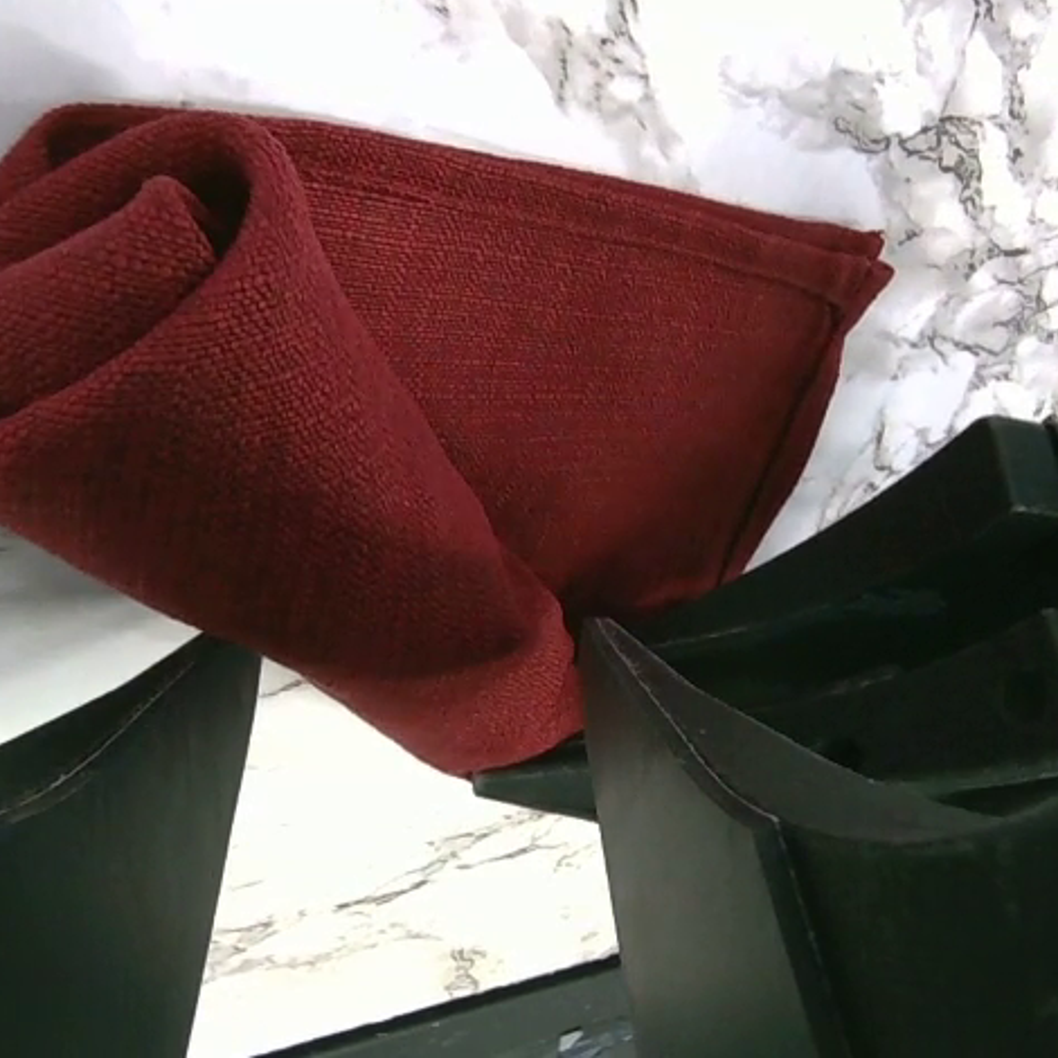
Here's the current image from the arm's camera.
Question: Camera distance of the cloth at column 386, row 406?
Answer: 124 millimeters

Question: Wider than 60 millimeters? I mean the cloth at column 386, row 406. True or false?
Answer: true

